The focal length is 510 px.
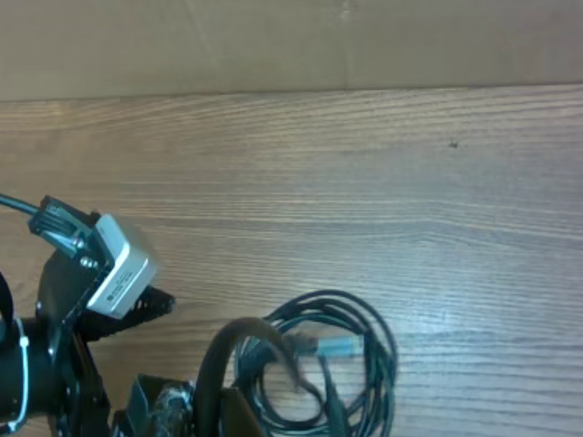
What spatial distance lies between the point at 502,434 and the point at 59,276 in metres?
0.381

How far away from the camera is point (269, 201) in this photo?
55.3 cm

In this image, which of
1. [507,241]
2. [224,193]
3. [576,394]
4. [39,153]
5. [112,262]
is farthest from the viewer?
[39,153]

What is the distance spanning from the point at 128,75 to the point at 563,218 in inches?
19.18

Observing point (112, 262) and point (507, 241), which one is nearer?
point (112, 262)

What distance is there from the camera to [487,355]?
467mm

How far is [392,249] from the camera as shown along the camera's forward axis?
51.5 centimetres

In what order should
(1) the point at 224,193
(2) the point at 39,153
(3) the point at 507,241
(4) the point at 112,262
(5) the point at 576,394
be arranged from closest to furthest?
(4) the point at 112,262
(5) the point at 576,394
(3) the point at 507,241
(1) the point at 224,193
(2) the point at 39,153

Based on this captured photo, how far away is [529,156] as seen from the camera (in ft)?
1.734

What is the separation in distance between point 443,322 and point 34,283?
0.448 meters

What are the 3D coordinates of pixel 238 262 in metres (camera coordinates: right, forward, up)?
(-0.058, 0.533, -0.046)

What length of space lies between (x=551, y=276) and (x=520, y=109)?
17.3cm

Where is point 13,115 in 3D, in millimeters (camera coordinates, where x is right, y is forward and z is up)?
(-392, 662, 146)

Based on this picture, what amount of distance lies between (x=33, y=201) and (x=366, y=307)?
16.78 inches

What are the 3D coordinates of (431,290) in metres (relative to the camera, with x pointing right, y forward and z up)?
(0.128, 0.495, -0.067)

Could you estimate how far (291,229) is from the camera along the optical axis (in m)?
0.538

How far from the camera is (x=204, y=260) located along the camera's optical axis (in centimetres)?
54.0

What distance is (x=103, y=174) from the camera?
601mm

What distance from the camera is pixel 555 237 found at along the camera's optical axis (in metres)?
0.496

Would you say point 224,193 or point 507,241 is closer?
point 507,241

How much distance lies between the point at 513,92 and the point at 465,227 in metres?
0.156

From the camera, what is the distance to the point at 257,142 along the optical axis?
58.3 cm

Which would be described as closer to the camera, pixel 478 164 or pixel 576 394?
pixel 576 394
